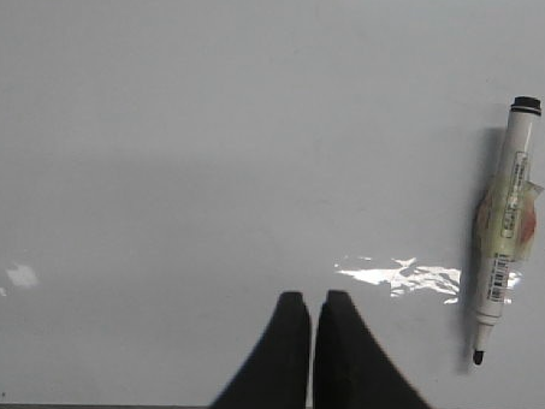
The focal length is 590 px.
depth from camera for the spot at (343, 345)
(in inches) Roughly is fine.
4 in.
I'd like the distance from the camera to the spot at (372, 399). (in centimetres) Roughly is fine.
8 cm.
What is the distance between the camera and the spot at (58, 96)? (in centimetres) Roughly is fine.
32 cm.
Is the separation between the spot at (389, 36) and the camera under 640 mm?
Yes.
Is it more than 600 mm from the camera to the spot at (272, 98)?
No.
